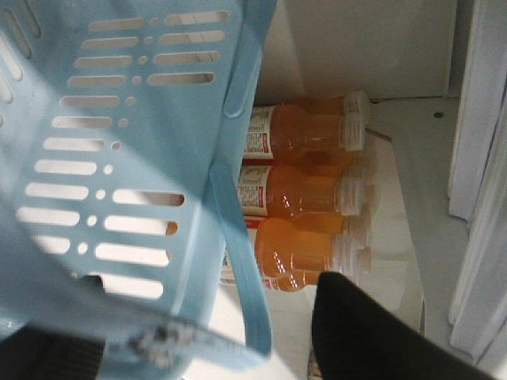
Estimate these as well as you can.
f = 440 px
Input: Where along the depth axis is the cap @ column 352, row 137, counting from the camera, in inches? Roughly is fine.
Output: 19 in
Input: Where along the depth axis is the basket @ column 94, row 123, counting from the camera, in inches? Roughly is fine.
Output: 12 in
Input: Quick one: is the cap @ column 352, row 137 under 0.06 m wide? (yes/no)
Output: Yes
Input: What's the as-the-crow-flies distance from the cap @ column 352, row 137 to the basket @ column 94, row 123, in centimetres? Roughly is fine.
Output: 31 cm
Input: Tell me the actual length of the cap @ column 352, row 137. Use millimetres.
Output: 44 mm
